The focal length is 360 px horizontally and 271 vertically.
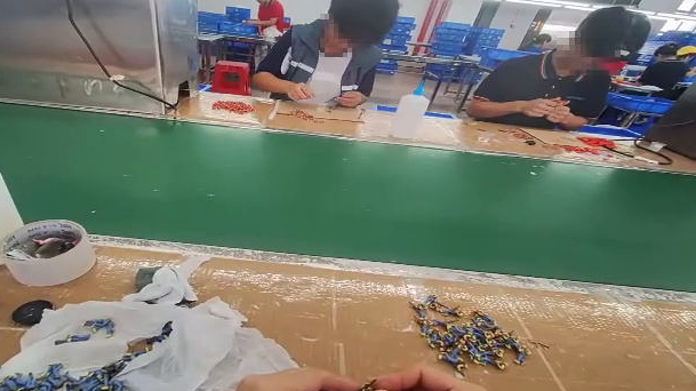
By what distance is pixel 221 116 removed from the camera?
3.473 ft

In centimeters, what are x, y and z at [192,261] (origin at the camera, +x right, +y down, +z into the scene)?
(-20.3, 11.3, 44.6)

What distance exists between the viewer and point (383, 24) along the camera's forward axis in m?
1.19

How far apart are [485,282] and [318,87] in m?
1.45

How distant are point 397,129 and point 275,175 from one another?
0.41 metres

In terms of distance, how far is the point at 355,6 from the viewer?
1.07 m

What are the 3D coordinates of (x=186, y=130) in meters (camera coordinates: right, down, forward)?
(-0.470, -0.252, 0.986)

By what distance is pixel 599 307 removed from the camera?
530 millimetres

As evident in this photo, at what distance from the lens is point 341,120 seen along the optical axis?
1247 mm

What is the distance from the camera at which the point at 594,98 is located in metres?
1.72

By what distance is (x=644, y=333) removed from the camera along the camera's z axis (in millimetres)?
506

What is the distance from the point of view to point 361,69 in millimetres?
1413

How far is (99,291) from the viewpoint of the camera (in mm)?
370

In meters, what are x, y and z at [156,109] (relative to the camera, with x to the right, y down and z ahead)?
(-0.545, -0.322, 0.952)

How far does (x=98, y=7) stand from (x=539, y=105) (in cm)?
147.8
